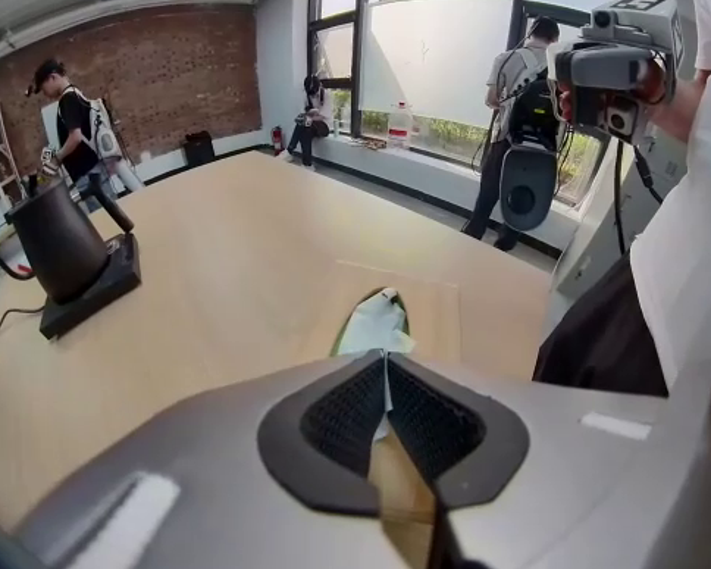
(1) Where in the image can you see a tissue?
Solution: (x=375, y=322)
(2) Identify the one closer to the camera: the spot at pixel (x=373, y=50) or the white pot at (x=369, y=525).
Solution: White pot not found
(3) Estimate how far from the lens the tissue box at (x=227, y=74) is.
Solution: Not visible
